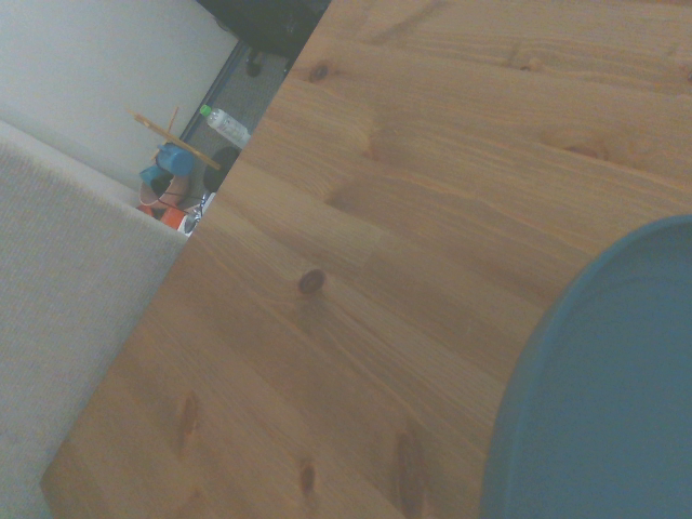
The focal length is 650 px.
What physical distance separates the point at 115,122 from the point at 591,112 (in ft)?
6.412

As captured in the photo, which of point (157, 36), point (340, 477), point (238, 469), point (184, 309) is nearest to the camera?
point (340, 477)

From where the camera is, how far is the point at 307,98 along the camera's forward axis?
589 mm

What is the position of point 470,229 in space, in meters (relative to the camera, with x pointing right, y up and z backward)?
(0.082, 0.024, -0.417)

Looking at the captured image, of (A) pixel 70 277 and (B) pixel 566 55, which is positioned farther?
(A) pixel 70 277

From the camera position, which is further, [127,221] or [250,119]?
[250,119]

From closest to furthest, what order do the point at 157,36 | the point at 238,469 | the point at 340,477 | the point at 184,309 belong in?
1. the point at 340,477
2. the point at 238,469
3. the point at 184,309
4. the point at 157,36

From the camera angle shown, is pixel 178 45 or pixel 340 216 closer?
pixel 340 216

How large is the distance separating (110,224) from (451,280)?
1.117 ft

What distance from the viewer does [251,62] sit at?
2135 mm

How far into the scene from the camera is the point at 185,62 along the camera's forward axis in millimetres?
2154

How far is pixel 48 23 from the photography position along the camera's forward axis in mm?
1867

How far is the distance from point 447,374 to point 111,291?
14.42 inches

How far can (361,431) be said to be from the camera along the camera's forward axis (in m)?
0.410

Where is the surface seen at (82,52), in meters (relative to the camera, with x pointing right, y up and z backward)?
(-0.769, 0.637, -1.953)

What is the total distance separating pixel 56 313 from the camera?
59.2cm

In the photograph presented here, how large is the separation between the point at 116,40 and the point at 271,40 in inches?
19.38

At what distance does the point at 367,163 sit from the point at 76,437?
0.379 m

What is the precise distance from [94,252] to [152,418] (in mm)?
162

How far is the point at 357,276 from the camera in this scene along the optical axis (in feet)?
1.525

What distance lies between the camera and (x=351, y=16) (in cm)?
59.5

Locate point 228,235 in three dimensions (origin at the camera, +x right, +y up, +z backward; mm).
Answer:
(-102, 29, -587)

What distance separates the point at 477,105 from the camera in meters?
0.455
